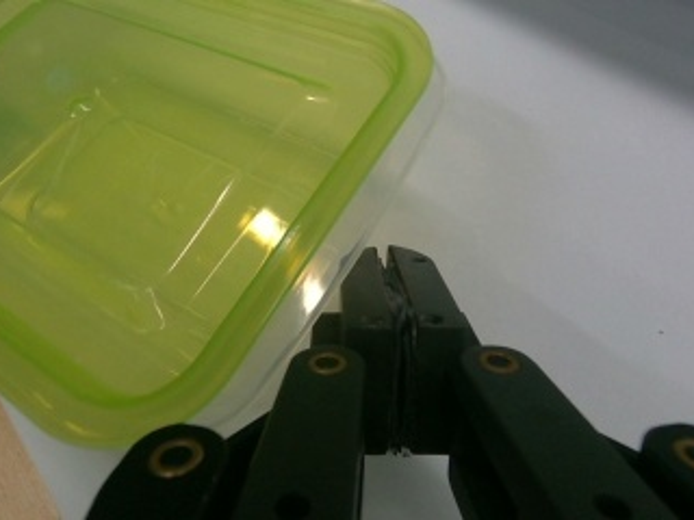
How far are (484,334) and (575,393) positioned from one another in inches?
1.00

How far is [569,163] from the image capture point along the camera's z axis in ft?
0.461

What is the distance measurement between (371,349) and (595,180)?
0.097 metres

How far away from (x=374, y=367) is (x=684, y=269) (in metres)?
0.095

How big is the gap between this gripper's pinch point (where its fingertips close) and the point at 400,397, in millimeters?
36

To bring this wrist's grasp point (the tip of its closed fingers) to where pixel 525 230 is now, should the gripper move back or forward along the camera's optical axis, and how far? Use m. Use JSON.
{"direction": "forward", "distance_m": 0.022}

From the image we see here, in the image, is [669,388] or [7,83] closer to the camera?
[669,388]

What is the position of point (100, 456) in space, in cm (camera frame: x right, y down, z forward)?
(-5.8, 4.6, 11.0)

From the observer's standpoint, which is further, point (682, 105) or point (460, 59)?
point (460, 59)

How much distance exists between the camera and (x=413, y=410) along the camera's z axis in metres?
0.078

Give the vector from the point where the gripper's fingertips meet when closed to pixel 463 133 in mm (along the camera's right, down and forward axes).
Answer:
(29, -47, 38)

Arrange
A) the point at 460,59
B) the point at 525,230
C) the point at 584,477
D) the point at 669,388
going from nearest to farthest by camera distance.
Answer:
1. the point at 584,477
2. the point at 669,388
3. the point at 525,230
4. the point at 460,59

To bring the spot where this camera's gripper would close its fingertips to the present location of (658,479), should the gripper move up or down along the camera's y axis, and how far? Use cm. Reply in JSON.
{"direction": "down", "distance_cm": 1.9}

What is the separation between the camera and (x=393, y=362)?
7.9 centimetres

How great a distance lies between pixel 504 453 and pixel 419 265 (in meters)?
0.051

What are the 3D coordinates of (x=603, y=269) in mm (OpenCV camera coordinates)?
(69, 3, 126)

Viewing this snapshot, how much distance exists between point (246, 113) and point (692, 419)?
0.162 meters

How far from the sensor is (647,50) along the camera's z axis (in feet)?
0.498

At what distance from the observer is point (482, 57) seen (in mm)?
162

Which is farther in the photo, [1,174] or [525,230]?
[1,174]

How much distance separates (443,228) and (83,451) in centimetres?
11.0

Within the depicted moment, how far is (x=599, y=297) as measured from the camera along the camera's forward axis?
0.124 metres

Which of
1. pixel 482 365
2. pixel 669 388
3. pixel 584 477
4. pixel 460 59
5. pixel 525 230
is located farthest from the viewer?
pixel 460 59

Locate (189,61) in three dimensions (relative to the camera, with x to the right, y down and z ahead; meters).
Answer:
(-0.063, -0.080, 0.188)

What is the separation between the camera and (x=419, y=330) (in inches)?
3.06

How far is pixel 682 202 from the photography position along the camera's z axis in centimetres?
13.0

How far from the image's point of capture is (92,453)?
111 mm
